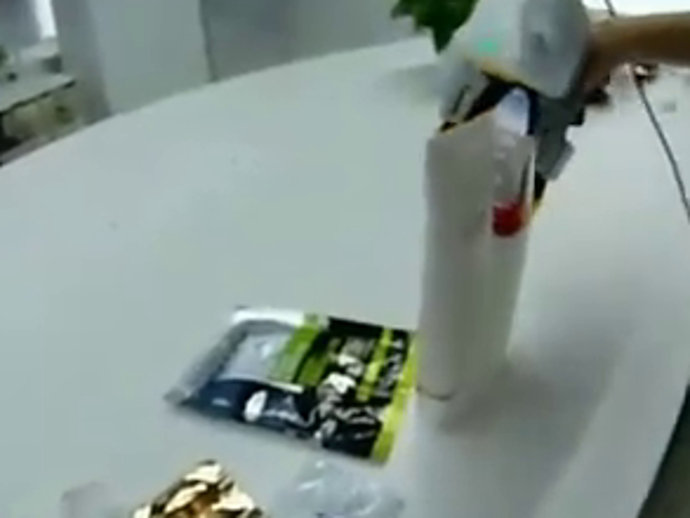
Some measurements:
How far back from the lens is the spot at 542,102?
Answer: about 12.5 inches
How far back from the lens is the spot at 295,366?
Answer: about 13.6 inches
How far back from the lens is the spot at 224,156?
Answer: about 28.4 inches
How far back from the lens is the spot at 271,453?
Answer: about 11.2 inches
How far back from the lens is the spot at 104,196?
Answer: about 25.3 inches
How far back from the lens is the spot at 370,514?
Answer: about 9.7 inches
